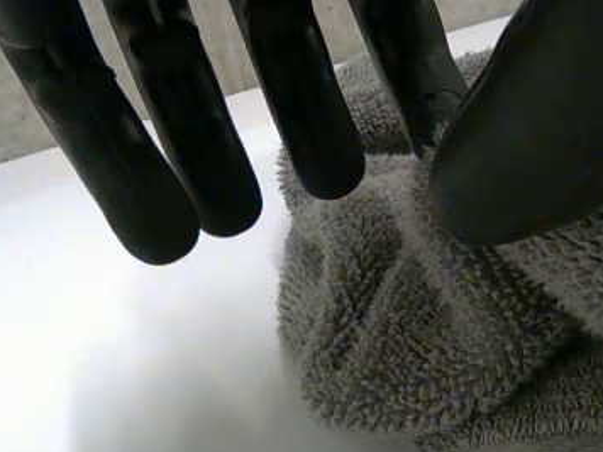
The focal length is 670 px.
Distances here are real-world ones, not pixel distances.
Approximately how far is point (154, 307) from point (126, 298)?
0.020 m

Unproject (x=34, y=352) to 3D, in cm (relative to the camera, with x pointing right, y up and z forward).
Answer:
(-10.3, -4.9, 26.2)

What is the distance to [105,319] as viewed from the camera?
27.4 cm

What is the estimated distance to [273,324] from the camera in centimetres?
23.5

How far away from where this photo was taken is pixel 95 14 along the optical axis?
0.612 metres

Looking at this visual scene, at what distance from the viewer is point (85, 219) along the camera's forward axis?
402mm

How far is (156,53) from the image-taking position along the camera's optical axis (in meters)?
0.142

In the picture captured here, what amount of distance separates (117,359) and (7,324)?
8.0cm

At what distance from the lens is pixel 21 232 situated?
409mm

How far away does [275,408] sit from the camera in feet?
0.633

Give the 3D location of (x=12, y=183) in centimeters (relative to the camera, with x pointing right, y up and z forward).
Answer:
(-22.4, 3.3, 53.4)

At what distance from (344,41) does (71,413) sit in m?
0.553

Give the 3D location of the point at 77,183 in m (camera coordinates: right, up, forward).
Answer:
(-0.158, 0.030, 0.483)

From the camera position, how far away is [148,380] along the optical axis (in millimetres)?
225

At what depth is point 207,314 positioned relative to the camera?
25.6 cm
